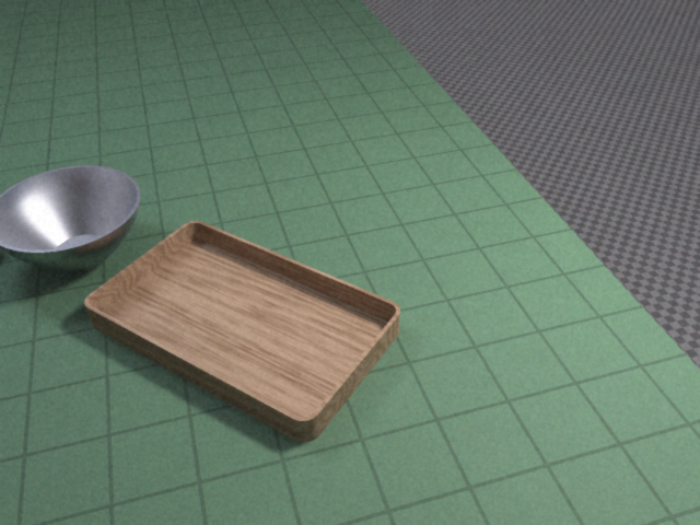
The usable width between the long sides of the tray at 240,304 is 0.117 m.
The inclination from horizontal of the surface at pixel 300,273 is 90 deg.
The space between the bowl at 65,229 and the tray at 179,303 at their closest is 0.019 m.
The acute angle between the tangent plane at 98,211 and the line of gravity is 41 deg.
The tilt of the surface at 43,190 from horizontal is 63 deg.
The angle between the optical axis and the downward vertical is 50 deg.
